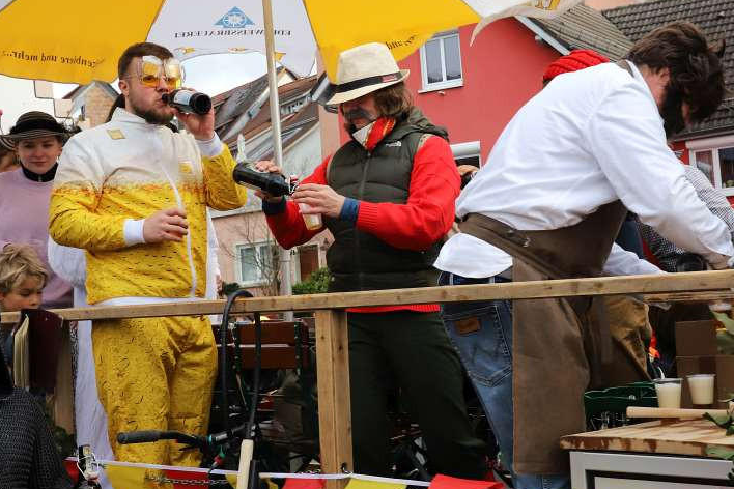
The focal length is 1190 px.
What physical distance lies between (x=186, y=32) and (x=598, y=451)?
4.24 metres

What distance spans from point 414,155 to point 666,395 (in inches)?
48.8

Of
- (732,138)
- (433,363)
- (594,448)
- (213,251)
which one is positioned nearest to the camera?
(594,448)

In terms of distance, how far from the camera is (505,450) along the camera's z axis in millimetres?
3577

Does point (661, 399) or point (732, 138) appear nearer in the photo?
point (661, 399)

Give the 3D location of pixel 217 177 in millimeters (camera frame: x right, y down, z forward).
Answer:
(-582, -261, 4694)

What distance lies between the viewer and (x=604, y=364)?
3745 mm

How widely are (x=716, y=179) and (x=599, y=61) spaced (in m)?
24.4

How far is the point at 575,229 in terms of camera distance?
341 cm

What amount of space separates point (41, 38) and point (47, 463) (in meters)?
2.97

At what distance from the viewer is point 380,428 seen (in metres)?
4.04

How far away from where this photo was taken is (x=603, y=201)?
3335mm

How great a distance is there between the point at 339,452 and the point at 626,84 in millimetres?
1350

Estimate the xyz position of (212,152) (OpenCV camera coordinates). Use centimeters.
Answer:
(-60, -35, 465)

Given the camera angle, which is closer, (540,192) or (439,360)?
(540,192)

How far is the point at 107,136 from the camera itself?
4.43 m

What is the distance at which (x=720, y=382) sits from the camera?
3.66m

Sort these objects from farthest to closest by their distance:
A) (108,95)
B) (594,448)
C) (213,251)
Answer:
(108,95), (213,251), (594,448)

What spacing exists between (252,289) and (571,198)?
31408 mm

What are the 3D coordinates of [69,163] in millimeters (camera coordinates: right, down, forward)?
(-1074, -295, 4398)

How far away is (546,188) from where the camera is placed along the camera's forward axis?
335cm

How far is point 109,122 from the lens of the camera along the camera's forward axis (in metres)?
4.53
